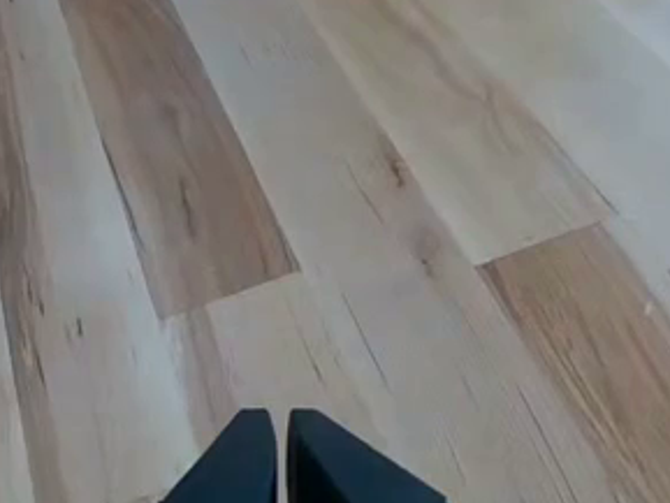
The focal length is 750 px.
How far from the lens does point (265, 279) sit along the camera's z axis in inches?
8.61

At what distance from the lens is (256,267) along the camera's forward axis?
8.74 inches

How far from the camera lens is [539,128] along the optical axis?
0.25 m

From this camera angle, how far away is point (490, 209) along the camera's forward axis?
0.23m

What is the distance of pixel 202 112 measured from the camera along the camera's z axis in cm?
26.5

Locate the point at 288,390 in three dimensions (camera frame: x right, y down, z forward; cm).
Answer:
(-1.2, 3.7, 19.6)

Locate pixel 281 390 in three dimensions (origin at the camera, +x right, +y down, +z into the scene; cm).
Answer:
(-1.4, 3.7, 19.6)

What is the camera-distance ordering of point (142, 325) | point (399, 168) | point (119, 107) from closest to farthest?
point (142, 325) < point (399, 168) < point (119, 107)

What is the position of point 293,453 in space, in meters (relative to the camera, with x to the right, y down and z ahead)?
(-0.005, 0.026, 0.095)

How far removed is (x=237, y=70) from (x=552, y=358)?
15.1 centimetres

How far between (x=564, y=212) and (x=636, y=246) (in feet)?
0.07

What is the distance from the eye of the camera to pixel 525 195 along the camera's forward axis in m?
0.23

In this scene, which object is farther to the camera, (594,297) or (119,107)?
(119,107)

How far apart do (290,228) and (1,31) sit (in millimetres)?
169

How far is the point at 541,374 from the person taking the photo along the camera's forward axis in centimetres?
19.7

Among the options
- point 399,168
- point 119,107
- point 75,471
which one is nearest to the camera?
point 75,471

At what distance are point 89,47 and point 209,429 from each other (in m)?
0.18

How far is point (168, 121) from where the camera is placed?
0.863 feet

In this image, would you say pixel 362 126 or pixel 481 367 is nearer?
pixel 481 367

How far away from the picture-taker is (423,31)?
0.28m

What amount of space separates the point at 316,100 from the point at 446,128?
4.5 centimetres

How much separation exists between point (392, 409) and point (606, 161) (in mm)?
104

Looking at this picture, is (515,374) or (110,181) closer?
(515,374)
